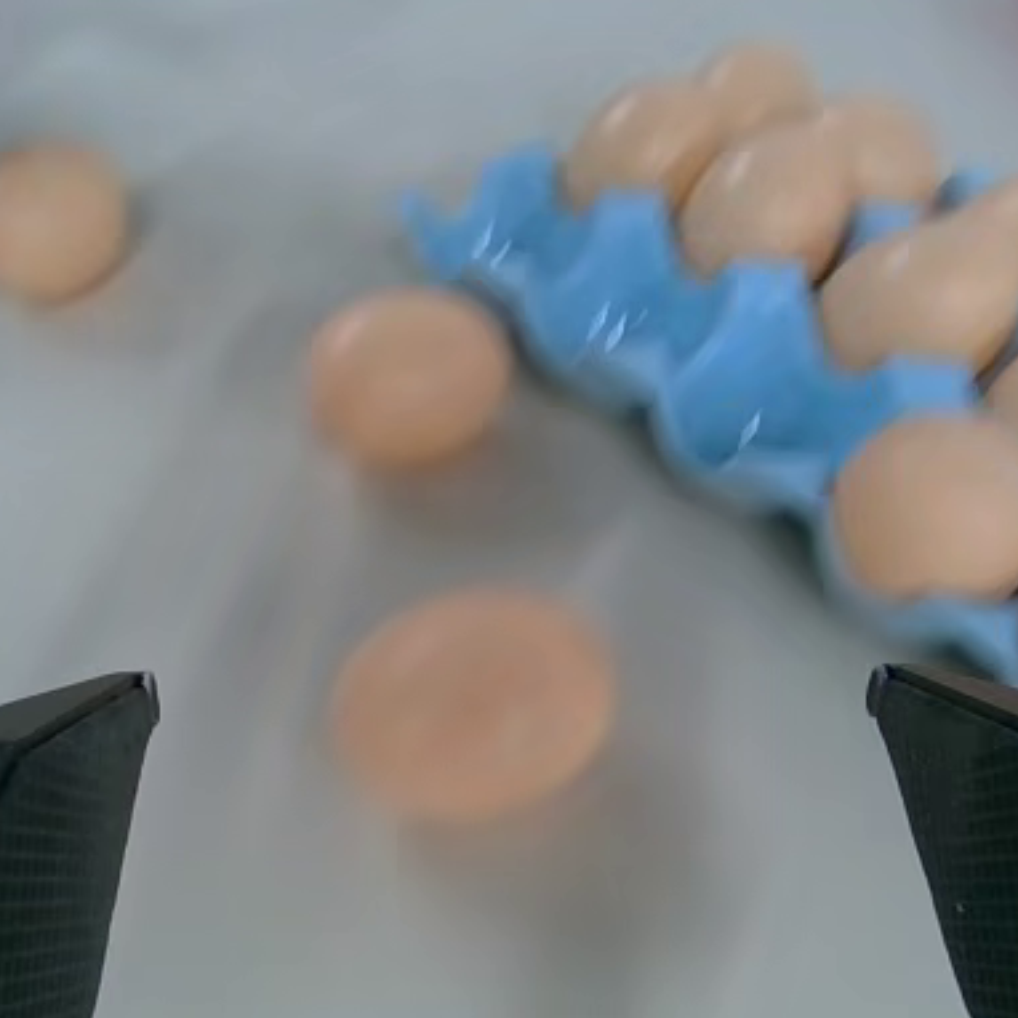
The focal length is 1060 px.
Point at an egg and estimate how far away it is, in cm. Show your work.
Location: (942, 502)
Edge pixels: (943, 417), (943, 592)
Span in the image = 592 - 417 = 175 px
Actual span: about 3.6 cm
Depth = focal length * actual span / span in the image = 1060 * 3.6 / 175 = 21.8 cm
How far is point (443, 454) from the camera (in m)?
0.252
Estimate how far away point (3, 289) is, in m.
0.295
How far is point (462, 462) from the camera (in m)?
0.264
